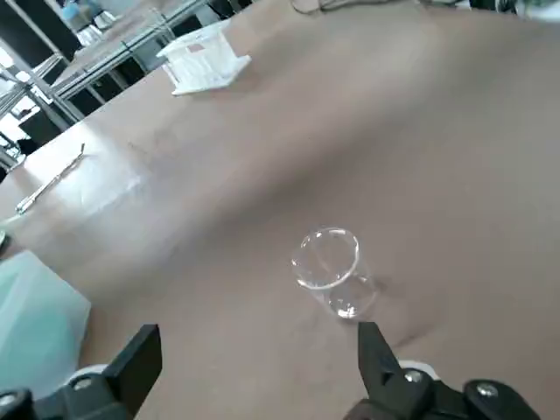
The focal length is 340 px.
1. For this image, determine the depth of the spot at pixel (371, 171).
354 millimeters
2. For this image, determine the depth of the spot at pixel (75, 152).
939 millimeters
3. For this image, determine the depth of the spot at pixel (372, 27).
599 millimeters
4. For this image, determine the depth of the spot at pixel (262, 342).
278 millimeters
